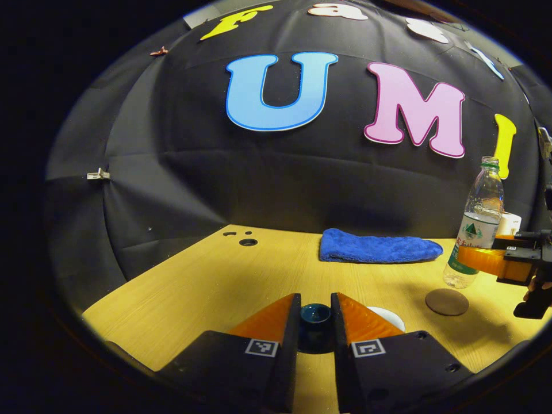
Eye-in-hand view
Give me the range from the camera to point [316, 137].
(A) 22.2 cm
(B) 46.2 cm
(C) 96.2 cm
B
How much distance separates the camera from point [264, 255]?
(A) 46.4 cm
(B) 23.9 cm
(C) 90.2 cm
A
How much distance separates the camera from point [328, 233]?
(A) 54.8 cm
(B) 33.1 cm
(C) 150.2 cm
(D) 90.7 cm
A
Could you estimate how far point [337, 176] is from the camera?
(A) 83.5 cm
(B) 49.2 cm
B
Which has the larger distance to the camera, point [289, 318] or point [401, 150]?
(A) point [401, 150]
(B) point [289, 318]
A
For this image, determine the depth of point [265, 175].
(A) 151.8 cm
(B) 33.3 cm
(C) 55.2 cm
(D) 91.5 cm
C
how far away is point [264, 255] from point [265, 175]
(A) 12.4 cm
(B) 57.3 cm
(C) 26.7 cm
C
